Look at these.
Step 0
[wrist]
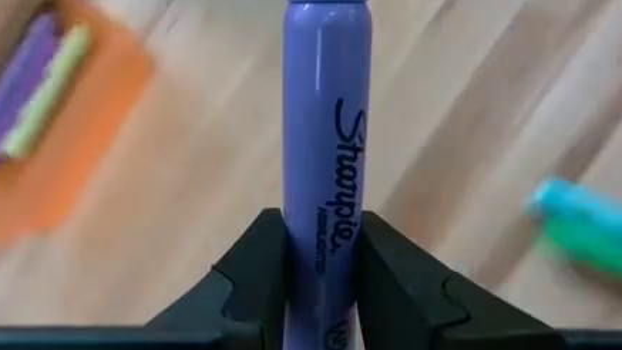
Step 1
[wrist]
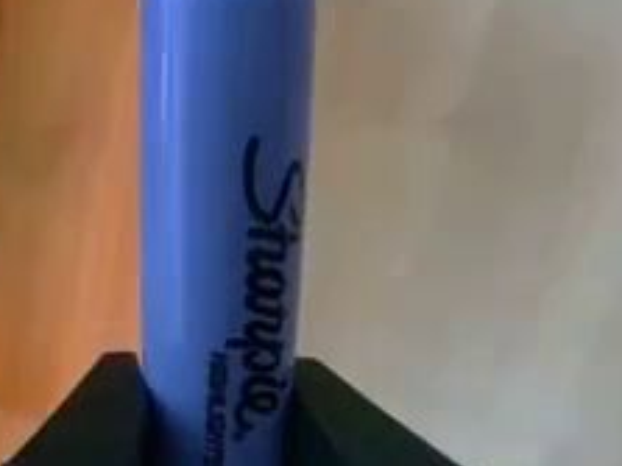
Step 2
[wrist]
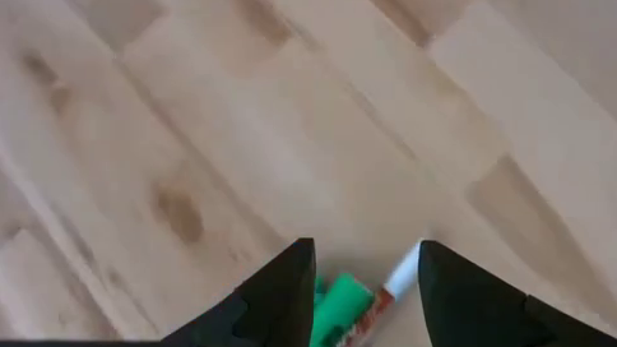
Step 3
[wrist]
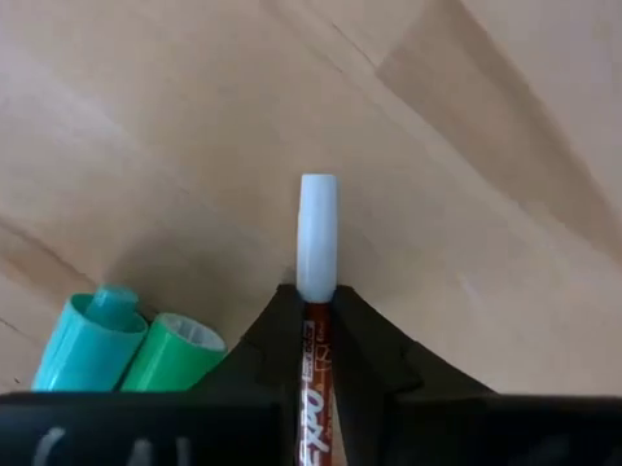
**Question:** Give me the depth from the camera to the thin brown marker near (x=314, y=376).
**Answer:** approximately 3.3 in

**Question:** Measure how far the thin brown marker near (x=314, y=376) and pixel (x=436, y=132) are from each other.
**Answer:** approximately 2.1 in

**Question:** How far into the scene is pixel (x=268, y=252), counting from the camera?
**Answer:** approximately 3.1 in

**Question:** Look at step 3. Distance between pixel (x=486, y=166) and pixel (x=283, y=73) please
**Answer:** approximately 1.8 in

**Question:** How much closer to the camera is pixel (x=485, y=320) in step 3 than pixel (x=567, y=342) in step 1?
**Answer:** 5.5 in

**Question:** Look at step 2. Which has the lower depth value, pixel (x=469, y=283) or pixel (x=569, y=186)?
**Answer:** pixel (x=469, y=283)

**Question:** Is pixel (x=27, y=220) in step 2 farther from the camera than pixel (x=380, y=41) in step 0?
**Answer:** no

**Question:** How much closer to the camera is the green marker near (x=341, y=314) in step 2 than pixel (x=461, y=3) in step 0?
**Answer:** 5.1 in

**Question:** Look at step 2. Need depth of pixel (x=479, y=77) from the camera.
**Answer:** approximately 8.6 in

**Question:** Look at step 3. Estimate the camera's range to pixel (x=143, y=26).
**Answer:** approximately 2.7 in

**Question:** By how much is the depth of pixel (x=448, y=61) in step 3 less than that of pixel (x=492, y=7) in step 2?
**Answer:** 5.5 in

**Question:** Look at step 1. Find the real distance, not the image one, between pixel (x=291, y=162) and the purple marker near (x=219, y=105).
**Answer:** approximately 0.4 in

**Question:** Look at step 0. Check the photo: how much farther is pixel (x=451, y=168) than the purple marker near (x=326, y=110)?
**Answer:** approximately 8.9 in

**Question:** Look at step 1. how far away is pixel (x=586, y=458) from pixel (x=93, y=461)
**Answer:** approximately 7.5 in

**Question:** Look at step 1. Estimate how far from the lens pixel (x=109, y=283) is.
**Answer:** approximately 10.0 in

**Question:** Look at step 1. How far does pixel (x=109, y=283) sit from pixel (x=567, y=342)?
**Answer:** approximately 4.8 in

